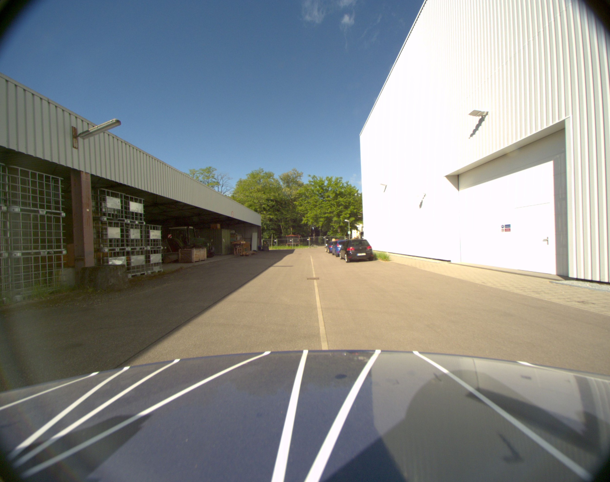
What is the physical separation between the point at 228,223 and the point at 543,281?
3363 cm

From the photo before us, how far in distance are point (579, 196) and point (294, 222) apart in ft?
173

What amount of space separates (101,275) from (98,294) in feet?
1.92

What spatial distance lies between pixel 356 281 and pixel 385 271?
2596 mm

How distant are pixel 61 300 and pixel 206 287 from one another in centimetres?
375

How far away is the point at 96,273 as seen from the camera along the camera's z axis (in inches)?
263

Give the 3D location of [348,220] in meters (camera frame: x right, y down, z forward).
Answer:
(8.23, -4.53, 42.10)

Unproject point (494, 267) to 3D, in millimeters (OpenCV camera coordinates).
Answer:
(7760, 973, 8844)

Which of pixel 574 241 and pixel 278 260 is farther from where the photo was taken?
pixel 278 260

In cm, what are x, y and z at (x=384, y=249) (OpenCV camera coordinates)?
(726, 58, 1984)

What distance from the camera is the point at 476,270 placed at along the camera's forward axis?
9104 mm

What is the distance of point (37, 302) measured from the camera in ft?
18.7

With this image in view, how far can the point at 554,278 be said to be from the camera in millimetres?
6646

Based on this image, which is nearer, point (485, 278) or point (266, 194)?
point (485, 278)

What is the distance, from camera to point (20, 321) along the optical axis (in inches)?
184

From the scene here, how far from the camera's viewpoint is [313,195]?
45.0 m

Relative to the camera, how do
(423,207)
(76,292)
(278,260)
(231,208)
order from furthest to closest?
1. (231,208)
2. (278,260)
3. (423,207)
4. (76,292)

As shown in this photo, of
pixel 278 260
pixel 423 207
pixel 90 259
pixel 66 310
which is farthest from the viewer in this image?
pixel 278 260

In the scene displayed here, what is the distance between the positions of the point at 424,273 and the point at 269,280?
259 inches

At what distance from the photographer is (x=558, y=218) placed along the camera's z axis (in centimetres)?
645

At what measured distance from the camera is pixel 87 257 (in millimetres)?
7141

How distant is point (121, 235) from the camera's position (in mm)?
8605
